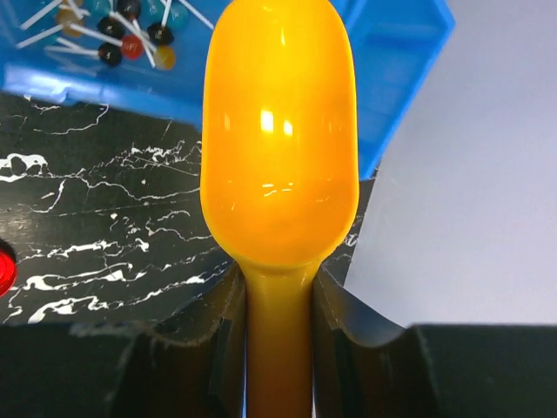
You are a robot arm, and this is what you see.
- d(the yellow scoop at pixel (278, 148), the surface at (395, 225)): 54.9 centimetres
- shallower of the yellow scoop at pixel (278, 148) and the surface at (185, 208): the yellow scoop at pixel (278, 148)
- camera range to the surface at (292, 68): 10.6 centimetres
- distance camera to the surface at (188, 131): 37.5 centimetres
